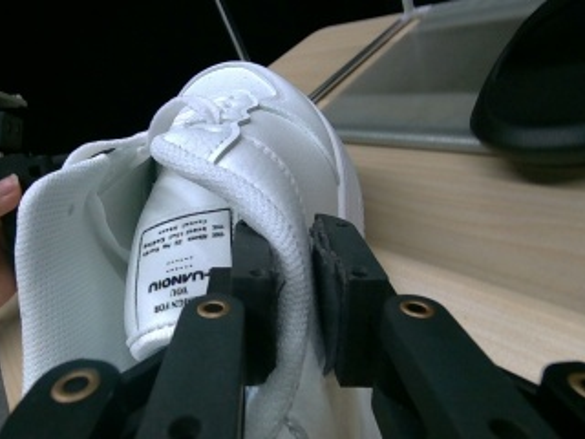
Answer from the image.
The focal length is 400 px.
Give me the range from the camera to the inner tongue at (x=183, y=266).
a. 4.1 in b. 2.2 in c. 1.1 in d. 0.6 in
a. 4.1 in
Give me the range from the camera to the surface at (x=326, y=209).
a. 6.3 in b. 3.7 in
a. 6.3 in
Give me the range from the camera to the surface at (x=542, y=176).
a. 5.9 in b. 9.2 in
b. 9.2 in
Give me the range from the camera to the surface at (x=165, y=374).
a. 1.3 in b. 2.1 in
b. 2.1 in
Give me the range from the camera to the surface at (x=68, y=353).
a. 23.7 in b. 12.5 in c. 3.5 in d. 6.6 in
c. 3.5 in
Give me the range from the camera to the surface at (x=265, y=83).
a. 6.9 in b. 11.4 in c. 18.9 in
a. 6.9 in
